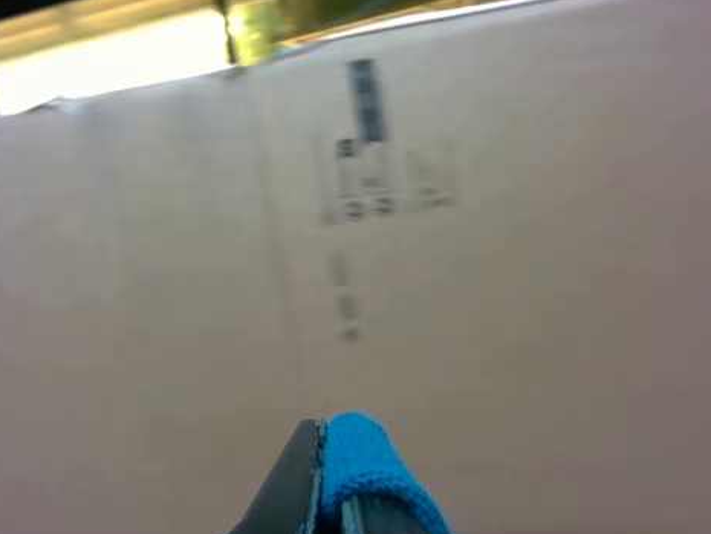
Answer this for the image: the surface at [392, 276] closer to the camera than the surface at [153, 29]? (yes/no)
yes
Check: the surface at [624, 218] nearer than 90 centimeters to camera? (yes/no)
yes
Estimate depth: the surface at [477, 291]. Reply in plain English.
The distance between the lens and the surface at [477, 291] is 40.6 centimeters.
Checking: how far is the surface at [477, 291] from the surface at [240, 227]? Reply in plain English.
A straight line from the surface at [477, 291] to the surface at [240, 227] would be 20.2 centimeters long.
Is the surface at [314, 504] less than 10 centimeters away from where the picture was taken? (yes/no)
yes
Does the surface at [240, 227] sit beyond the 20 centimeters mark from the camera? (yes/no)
yes
